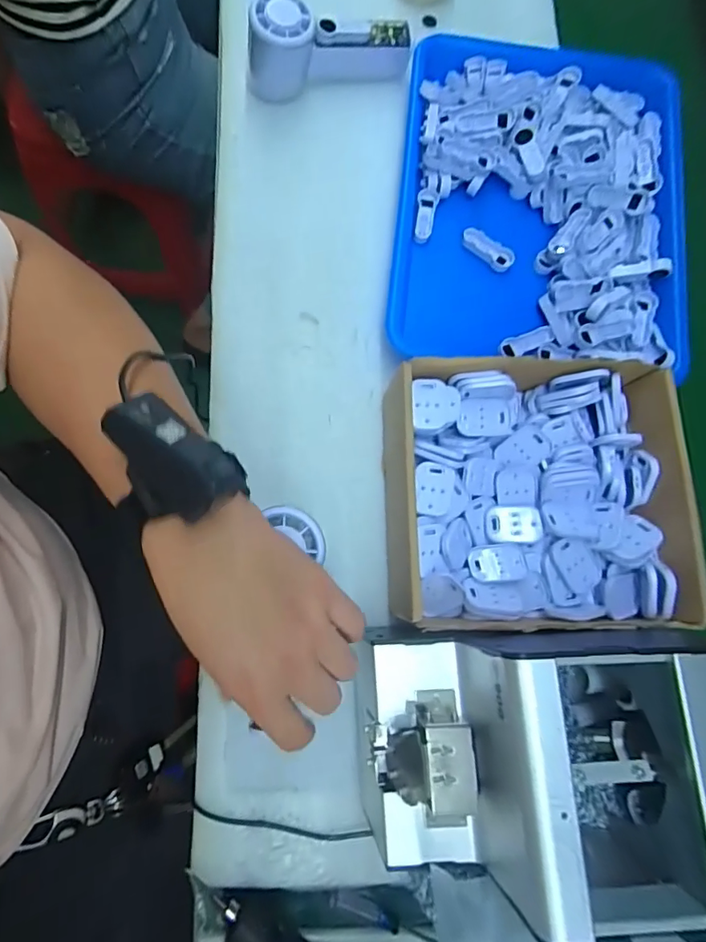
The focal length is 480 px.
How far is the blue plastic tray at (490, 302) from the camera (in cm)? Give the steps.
Opposite edges: (492, 40), (492, 355)
True size ≈ 28.3 cm
Size in pixels = 355 − 40 = 315 px
Depth = focal length × true size / size in pixels = 480 × 28.3 / 315 = 43.1 cm
